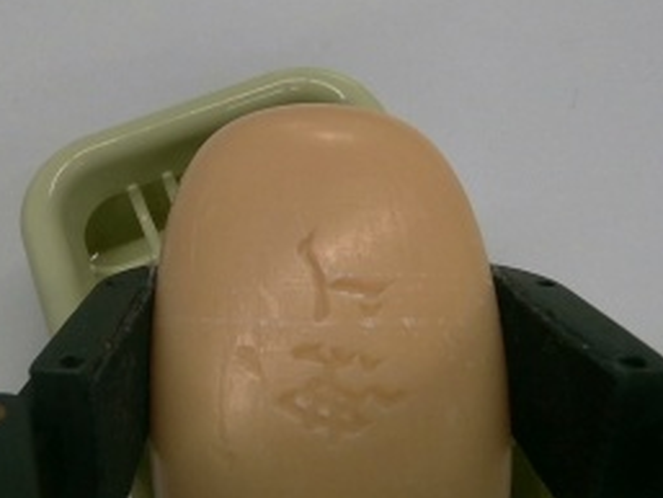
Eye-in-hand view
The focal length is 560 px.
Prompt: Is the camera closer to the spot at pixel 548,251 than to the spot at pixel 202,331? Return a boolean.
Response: False

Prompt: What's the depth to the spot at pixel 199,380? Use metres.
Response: 0.075

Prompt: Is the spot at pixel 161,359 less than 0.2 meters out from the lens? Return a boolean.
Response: True

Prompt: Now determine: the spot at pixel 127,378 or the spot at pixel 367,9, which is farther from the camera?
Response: spot at pixel 367,9

